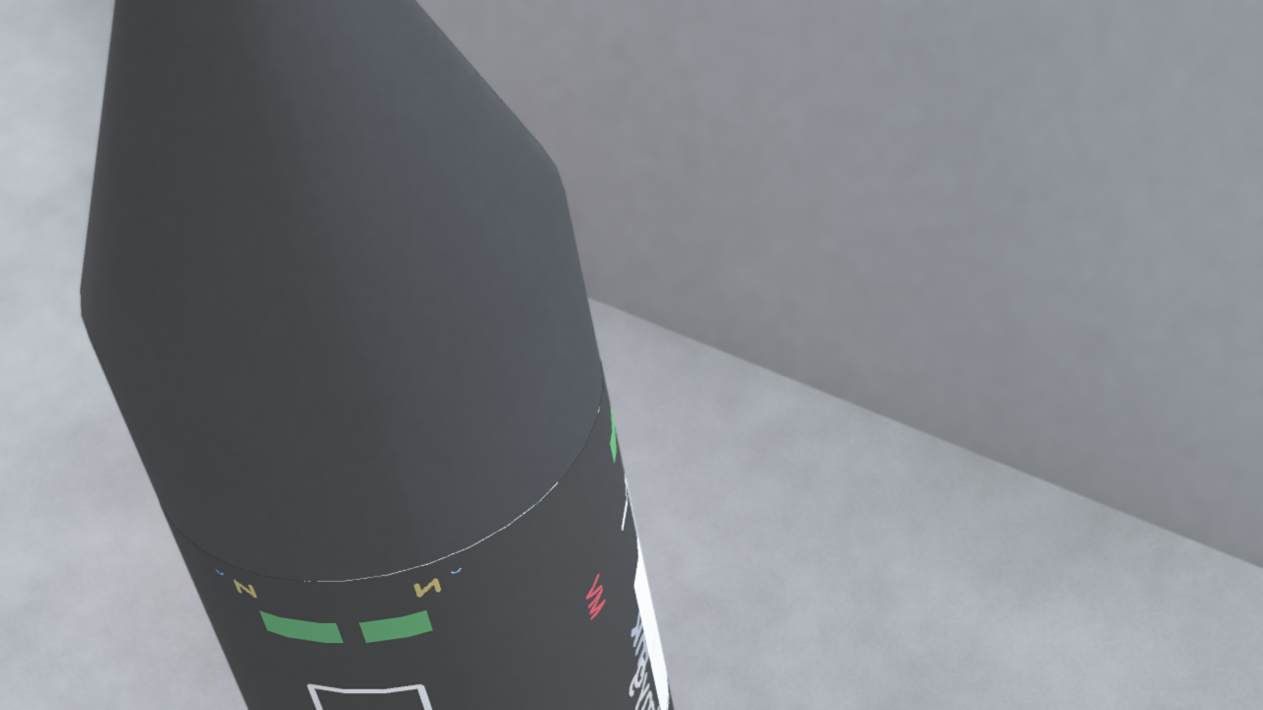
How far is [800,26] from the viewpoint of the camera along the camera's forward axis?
0.464m

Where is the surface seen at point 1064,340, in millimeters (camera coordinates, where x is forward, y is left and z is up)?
(473, -100, 3)

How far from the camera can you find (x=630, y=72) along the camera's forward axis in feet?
1.681

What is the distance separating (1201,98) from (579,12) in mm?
167

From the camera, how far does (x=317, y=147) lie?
276 mm

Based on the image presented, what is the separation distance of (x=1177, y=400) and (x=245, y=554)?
237 mm

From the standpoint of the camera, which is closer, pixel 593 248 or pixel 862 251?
pixel 862 251

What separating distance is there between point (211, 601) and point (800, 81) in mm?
206

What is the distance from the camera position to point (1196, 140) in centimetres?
41.2

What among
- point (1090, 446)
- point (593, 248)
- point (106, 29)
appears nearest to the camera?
point (1090, 446)

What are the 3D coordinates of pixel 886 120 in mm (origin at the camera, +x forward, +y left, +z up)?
(465, -58, 53)

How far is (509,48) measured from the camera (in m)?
0.538

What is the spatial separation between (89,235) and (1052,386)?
257 mm

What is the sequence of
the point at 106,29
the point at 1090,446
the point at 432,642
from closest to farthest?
the point at 432,642
the point at 1090,446
the point at 106,29

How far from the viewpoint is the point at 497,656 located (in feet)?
1.078

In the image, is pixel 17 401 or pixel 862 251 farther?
pixel 17 401

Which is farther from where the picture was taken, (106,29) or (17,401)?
(106,29)

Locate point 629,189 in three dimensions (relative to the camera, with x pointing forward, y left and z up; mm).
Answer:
(543, 1, 44)

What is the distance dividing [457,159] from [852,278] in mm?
232

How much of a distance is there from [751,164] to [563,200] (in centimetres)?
19.8

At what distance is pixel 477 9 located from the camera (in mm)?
536

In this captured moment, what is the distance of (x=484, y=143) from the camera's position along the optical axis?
295mm

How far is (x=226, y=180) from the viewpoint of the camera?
0.277 m
